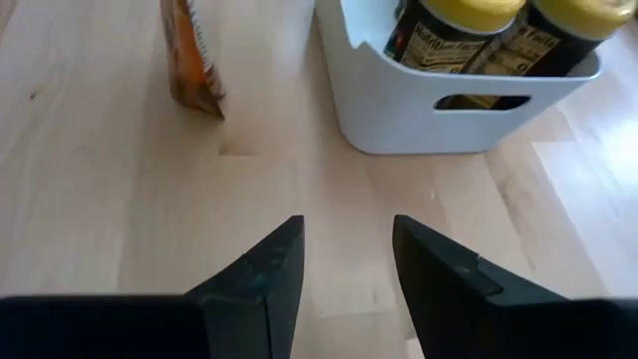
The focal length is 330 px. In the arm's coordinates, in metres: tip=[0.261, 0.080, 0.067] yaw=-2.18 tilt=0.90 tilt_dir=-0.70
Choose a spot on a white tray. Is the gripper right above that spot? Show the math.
White tray: pixel (386, 94)
Where the gripper would land: (322, 284)
Offset right in the picture ≈ 0.024 m
Offset up in the picture ≈ 0.081 m
Picture right, in the arm's axes = (cos(yaw), sin(yaw)) = (cos(-2.18), sin(-2.18)) = (-0.572, -0.820)
Picture up, in the arm's axes = (-sin(yaw), cos(yaw)) = (0.820, -0.572)
Move = offset right × picture right + offset up × picture up = 0.024 × (-0.572, -0.820) + 0.081 × (0.820, -0.572) = (0.053, -0.066) m
Target = tip + move = (0.261, 0.080) + (0.053, -0.066) = (0.314, 0.014) m
Length of the move = √(0.053² + (-0.066)²) = 0.085 m
Lined up (within 0.02 m)? 0.085 ≥ 0.02, so no
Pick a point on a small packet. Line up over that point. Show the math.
Small packet: pixel (197, 93)
Where the gripper would land: (322, 284)
Offset right in the picture ≈ -0.082 m
Offset up in the picture ≈ 0.109 m
Picture right, in the arm's axes = (cos(yaw), sin(yaw)) = (cos(-2.18), sin(-2.18)) = (-0.572, -0.820)
Picture up, in the arm's axes = (-sin(yaw), cos(yaw)) = (0.820, -0.572)
Move = offset right × picture right + offset up × picture up = -0.082 × (-0.572, -0.820) + 0.109 × (0.820, -0.572) = (0.136, 0.005) m
Target = tip + move = (0.261, 0.080) + (0.136, 0.005) = (0.397, 0.085) m
Length of the move = √(0.136² + 0.005²) = 0.136 m
Lined up before the move (within 0.02 m)? 0.136 ≥ 0.02, so no
